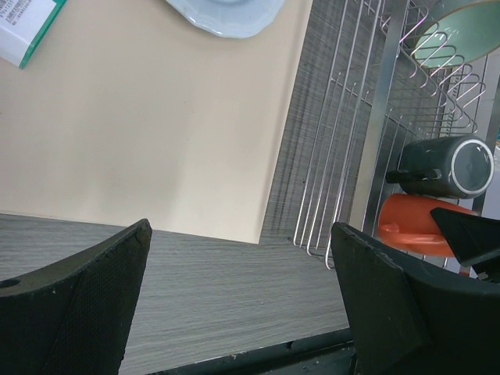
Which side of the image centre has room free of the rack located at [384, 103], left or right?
Left.
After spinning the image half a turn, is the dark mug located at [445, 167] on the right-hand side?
No.
